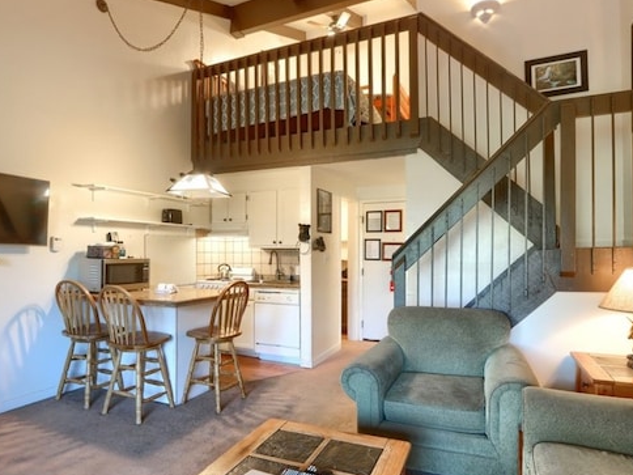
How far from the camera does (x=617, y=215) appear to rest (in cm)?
328

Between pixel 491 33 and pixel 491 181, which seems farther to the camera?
pixel 491 33

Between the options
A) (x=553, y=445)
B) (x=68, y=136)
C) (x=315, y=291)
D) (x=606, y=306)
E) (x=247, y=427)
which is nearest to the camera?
(x=553, y=445)

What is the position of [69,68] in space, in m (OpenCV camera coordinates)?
(-2.18, -1.49, 3.49)

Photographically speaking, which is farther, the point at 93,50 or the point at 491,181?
the point at 93,50

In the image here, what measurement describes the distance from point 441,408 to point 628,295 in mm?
1133

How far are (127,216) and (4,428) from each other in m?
2.06

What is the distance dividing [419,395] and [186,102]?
4.22m

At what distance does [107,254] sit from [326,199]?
2.34 m

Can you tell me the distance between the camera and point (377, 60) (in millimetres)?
6115

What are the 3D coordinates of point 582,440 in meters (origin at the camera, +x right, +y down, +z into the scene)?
(1.04, 0.79, 1.48)

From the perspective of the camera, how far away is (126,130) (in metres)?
4.01

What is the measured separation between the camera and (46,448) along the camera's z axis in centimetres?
238

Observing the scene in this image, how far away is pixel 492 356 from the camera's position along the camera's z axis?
7.68 feet

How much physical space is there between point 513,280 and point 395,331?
0.87 meters

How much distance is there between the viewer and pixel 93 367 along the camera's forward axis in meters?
3.16

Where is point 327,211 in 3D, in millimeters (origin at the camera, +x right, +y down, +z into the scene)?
(131, -302, 4586)

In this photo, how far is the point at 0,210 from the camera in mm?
2891

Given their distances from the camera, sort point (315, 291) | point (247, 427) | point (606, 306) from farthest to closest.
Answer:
point (315, 291)
point (247, 427)
point (606, 306)

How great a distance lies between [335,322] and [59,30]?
400 centimetres

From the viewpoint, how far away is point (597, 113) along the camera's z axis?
243cm

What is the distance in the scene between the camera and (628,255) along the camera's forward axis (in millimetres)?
2339
